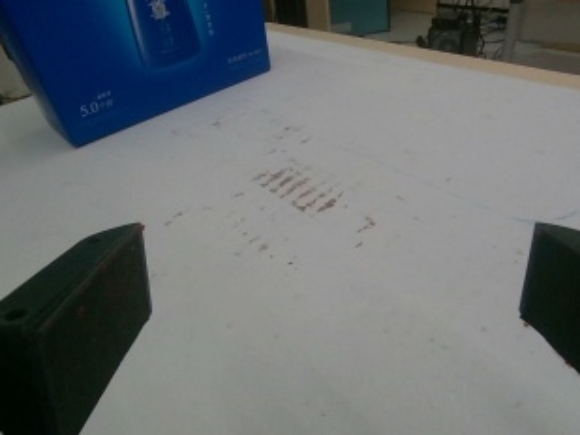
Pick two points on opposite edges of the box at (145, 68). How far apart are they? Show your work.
Actual span ~ 28.4 cm
Edge pixels: (19, 68), (269, 68)
Span in the image = 269 - 19 = 250 px
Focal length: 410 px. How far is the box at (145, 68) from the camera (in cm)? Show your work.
Depth = focal length * actual span / span in the image = 410 * 28.4 / 250 = 46.6 cm
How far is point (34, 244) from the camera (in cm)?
32.4
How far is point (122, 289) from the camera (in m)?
0.08
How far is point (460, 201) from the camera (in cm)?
29.4
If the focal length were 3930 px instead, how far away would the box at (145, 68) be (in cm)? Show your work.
Depth = focal length * actual span / span in the image = 3930 * 28.4 / 250 = 446.4 cm
